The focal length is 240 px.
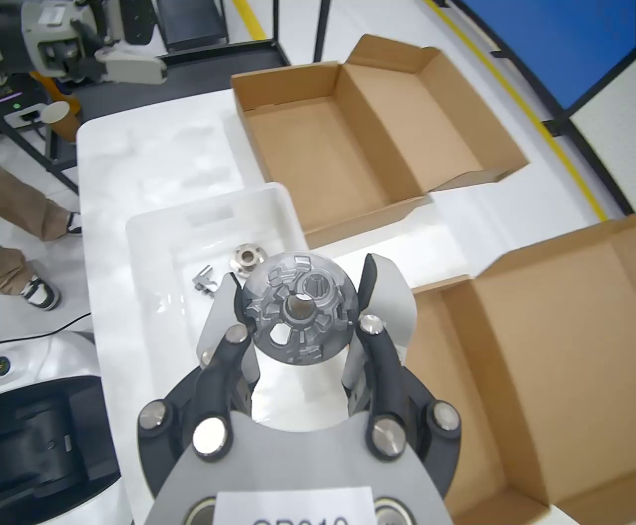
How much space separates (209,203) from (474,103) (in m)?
0.524

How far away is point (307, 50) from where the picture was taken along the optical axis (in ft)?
4.316

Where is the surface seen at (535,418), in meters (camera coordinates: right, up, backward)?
(0.288, -0.198, -0.283)

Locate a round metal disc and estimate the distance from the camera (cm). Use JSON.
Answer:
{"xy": [302, 312], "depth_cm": 10.9}

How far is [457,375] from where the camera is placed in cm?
35.5

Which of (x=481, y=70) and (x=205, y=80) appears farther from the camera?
(x=481, y=70)

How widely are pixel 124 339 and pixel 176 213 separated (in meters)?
0.186

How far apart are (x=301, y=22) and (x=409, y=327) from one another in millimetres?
2021

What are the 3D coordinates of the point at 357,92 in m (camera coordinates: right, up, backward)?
(0.086, 0.312, -0.423)

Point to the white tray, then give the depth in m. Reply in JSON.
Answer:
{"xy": [149, 278], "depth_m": 0.330}

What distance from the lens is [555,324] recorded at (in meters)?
0.300

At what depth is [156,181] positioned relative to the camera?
1.276 feet

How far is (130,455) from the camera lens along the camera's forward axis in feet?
0.926

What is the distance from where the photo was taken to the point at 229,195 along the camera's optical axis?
31.2cm

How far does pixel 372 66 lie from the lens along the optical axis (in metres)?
0.456

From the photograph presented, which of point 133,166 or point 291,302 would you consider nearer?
point 291,302

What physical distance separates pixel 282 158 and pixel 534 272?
1.423 ft

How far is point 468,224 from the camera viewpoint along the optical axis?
1.099 metres

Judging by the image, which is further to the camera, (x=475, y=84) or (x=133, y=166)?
(x=475, y=84)
